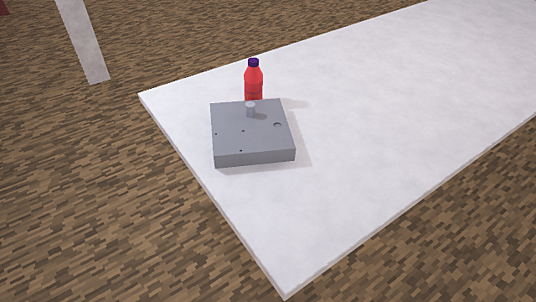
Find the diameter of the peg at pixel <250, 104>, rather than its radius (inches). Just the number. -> 1.0
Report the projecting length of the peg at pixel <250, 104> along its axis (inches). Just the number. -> 1.4
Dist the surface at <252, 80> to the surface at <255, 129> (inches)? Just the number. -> 5.9
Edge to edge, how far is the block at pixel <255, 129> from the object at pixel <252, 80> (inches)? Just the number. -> 0.6
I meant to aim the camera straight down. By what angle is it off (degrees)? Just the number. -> 45
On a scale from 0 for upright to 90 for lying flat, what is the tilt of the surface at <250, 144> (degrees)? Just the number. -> 90
